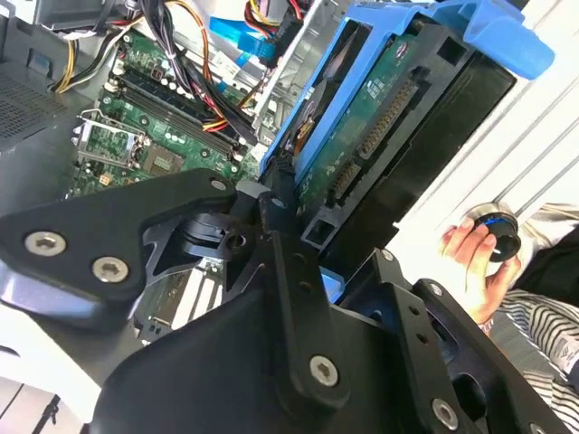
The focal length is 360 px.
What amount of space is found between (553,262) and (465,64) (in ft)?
2.723

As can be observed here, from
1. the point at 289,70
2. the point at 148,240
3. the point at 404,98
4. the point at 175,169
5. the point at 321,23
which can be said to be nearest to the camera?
the point at 148,240

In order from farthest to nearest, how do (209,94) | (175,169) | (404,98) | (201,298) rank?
1. (201,298)
2. (175,169)
3. (209,94)
4. (404,98)

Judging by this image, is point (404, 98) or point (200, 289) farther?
point (200, 289)

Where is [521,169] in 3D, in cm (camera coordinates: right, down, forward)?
(29.0, -5.7, 44.1)

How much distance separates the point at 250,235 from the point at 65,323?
0.054 m

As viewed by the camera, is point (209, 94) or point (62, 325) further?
point (209, 94)

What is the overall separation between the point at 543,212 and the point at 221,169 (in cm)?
69.8

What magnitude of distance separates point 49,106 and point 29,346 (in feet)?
1.214

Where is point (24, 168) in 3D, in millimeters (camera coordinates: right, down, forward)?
(-240, -43, 323)

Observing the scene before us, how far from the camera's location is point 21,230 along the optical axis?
6.4 centimetres

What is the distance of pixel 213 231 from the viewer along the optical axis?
0.337 feet

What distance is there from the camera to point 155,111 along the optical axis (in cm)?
38.2

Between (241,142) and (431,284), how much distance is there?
307 millimetres

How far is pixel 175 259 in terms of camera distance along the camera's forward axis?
0.101m

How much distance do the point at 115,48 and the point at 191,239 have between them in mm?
350

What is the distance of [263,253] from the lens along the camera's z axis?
0.309ft

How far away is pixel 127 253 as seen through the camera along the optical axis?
7.1 cm

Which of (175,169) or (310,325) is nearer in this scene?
(310,325)

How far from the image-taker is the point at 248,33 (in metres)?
0.195

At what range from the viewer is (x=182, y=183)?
99 millimetres

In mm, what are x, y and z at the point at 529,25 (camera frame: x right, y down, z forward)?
(247, -194, 362)

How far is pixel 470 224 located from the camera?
455mm
